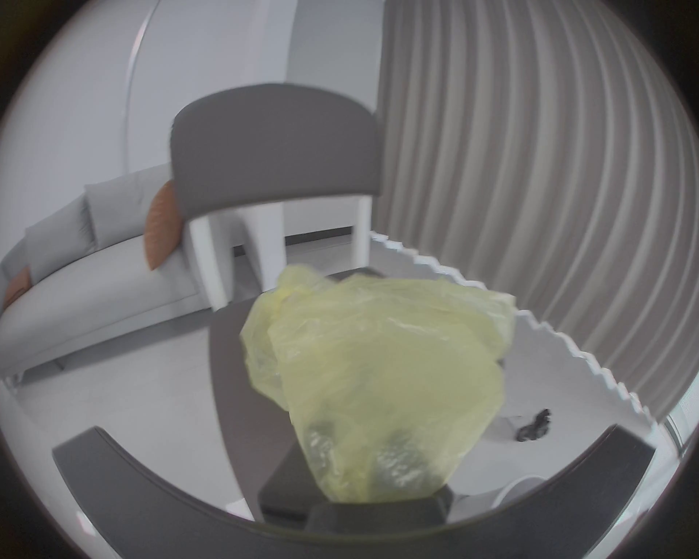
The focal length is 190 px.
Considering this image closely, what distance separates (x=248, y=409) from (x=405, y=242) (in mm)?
1714

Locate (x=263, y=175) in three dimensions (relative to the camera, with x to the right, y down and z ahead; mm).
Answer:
(-136, -165, 260)

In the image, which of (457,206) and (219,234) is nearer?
(219,234)

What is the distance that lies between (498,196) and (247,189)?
1.361 meters

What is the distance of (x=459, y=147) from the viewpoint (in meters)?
1.046

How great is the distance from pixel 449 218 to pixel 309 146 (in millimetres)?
1329

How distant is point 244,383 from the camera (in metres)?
0.208

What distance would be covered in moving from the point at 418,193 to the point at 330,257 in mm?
903

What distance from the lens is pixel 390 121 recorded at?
137.9 centimetres

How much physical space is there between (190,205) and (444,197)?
1.533 m

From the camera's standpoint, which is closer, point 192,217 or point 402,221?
point 192,217

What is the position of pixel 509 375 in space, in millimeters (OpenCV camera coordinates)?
(734, 438, 635)

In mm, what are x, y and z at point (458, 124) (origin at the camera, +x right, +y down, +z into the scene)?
(777, -1104, 975)

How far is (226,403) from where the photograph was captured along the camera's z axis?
0.595 ft

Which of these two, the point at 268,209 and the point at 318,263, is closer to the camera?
the point at 268,209

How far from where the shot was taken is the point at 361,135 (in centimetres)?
31.9

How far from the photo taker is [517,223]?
2.902 feet

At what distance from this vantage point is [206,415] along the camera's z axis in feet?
1.513

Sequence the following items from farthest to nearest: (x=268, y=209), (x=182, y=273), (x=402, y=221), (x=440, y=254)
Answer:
(x=402, y=221), (x=440, y=254), (x=268, y=209), (x=182, y=273)

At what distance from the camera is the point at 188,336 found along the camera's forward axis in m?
0.724

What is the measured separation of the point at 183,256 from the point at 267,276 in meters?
0.421

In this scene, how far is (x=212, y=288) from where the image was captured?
1.109ft

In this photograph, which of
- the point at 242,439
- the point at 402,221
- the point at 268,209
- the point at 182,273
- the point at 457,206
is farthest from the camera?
the point at 402,221
